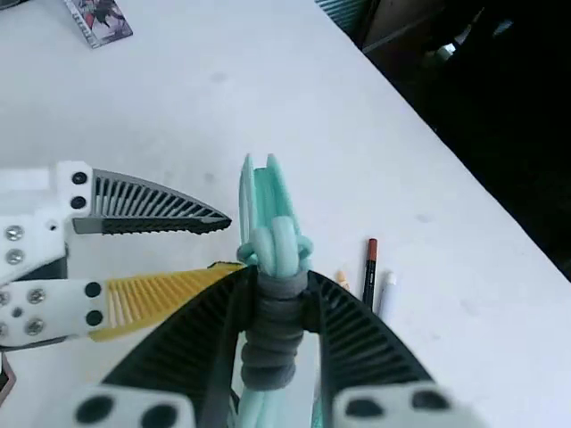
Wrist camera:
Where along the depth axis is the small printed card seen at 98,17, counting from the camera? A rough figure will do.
The camera is 0.44m from the small printed card seen at 98,17.
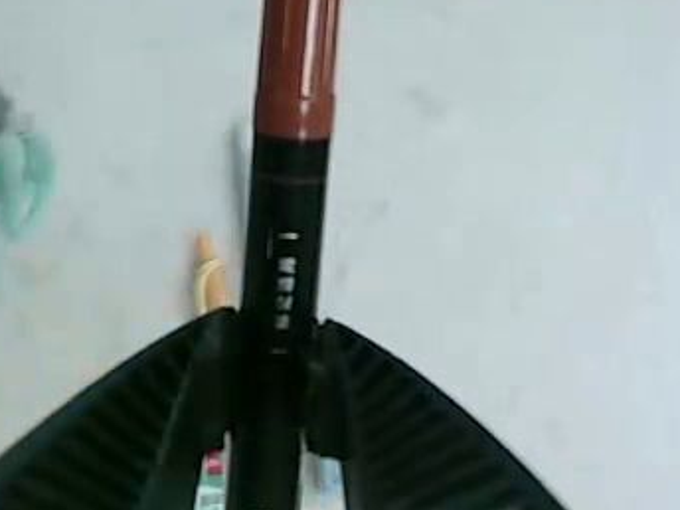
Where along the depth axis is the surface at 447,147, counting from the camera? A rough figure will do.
The camera is 0.39m from the surface at 447,147.
